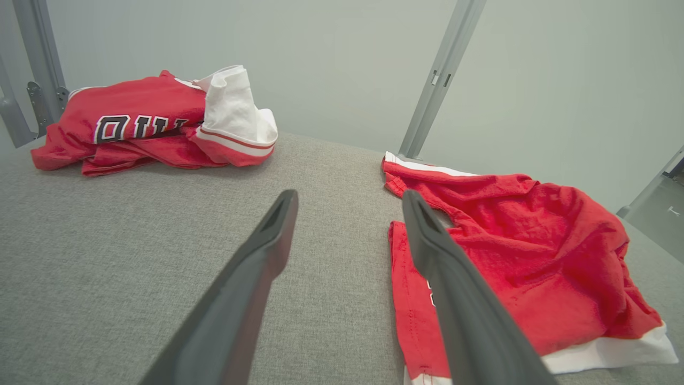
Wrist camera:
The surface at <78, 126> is 46 mm above the table.
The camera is 196 mm above the table.
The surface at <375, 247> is 0 mm above the table.
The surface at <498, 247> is 25 mm above the table.
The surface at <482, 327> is 145 mm above the table.
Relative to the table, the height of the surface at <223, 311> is 132 mm.
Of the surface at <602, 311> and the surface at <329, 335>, the surface at <602, 311> is higher.
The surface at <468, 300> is 144 mm above the table.
